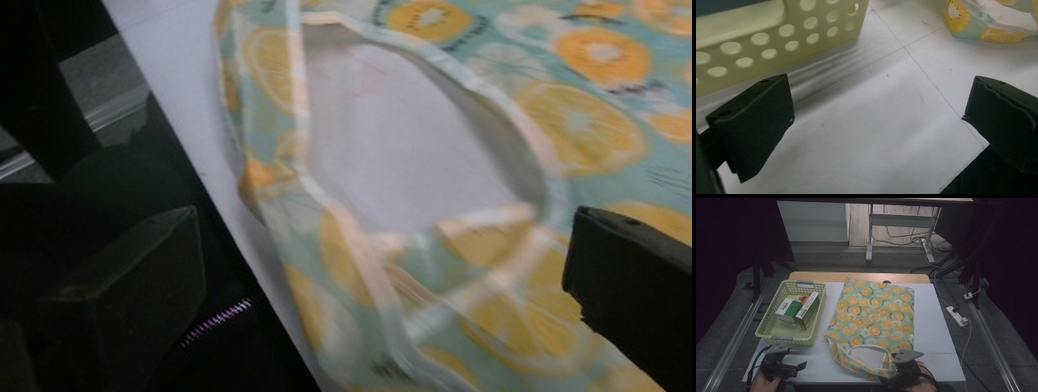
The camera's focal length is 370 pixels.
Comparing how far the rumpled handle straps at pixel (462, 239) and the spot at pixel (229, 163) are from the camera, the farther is the spot at pixel (229, 163).
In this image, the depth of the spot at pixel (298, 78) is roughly 165 millimeters.
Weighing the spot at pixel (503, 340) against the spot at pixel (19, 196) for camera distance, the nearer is the spot at pixel (503, 340).
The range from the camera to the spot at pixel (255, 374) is 138 millimeters.
